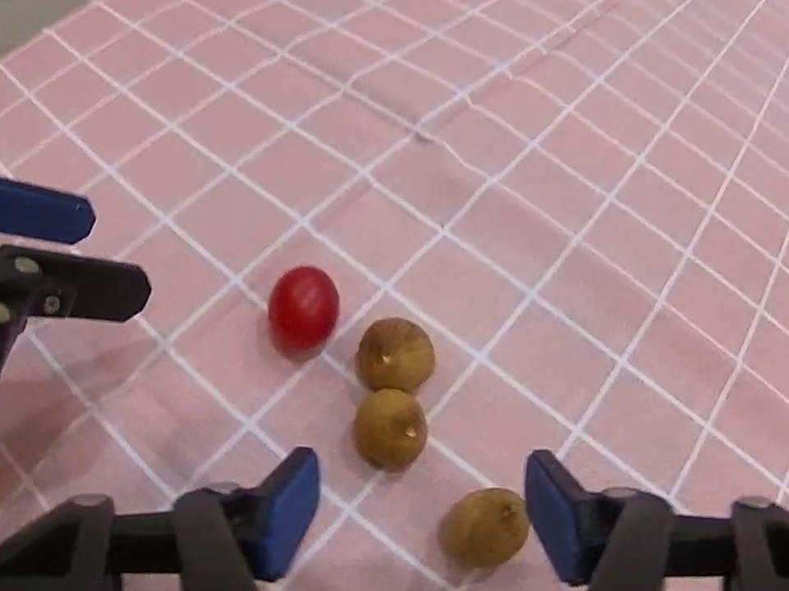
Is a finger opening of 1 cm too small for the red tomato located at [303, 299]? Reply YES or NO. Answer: YES
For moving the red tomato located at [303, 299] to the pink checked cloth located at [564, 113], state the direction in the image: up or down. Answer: up
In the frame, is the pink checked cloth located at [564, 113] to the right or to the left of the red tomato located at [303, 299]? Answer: right
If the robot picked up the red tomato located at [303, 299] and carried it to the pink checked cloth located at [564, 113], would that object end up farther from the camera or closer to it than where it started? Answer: farther
